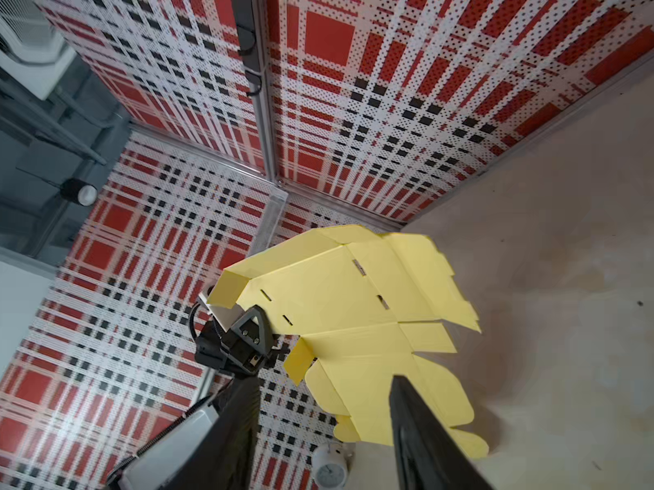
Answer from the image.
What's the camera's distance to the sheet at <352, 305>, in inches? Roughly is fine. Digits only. 11
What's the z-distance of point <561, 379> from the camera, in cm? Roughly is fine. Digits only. 26
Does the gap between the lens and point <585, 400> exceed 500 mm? No.
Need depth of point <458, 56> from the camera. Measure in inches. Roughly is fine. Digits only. 15
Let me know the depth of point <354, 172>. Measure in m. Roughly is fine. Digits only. 0.75
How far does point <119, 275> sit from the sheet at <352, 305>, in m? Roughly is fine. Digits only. 0.84
